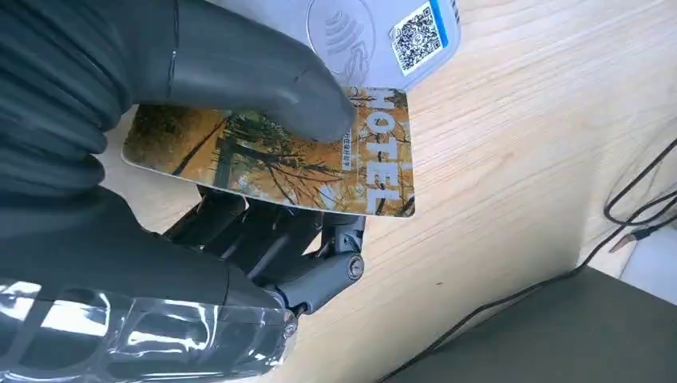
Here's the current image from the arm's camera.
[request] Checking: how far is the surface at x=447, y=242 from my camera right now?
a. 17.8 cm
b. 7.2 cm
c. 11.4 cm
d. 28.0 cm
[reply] d. 28.0 cm
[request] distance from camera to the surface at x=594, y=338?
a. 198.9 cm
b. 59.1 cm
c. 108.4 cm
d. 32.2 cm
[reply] d. 32.2 cm
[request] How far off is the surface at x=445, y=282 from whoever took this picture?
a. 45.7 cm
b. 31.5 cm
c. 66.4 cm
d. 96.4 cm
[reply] b. 31.5 cm
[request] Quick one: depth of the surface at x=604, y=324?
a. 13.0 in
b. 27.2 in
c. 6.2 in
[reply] a. 13.0 in
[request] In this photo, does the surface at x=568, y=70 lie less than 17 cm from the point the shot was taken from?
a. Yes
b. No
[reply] b. No
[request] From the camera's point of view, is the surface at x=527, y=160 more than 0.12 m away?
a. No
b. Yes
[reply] b. Yes
